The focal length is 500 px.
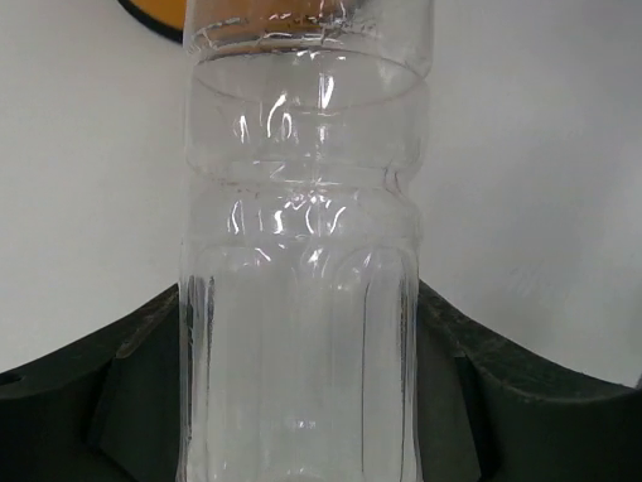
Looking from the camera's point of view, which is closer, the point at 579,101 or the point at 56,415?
the point at 56,415

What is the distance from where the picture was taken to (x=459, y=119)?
1.128 ft

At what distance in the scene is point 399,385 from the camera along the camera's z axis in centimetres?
17.3

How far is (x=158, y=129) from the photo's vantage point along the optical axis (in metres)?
0.338

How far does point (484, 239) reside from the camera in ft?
1.043

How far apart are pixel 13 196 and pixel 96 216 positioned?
0.058m

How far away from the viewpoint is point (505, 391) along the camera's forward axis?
67mm

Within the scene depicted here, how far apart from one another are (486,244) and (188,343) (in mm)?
235

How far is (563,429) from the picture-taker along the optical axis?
0.051m

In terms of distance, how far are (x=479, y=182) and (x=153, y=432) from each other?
27.8 cm

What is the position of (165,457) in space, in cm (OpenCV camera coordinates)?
(-3.6, 5.0, 11.5)

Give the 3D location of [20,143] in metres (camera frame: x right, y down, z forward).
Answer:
(-0.204, -0.066, 0.333)

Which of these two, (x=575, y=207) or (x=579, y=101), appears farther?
(x=579, y=101)

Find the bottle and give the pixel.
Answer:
[302,240]

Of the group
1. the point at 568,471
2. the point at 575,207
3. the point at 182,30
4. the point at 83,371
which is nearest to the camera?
the point at 568,471

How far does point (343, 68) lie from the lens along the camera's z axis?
7.31 inches

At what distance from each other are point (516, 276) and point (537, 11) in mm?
213

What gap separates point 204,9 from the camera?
0.608 feet
